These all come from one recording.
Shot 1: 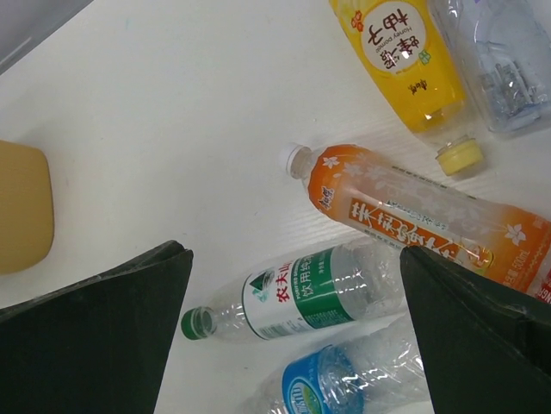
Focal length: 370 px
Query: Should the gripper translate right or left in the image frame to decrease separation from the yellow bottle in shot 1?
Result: Right
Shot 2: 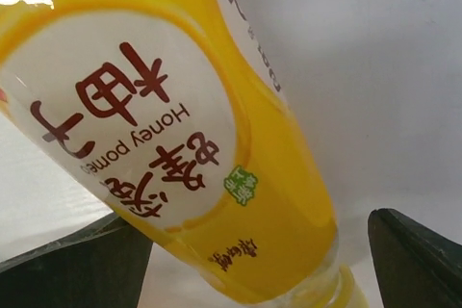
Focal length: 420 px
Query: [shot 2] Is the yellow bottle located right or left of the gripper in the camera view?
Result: Left
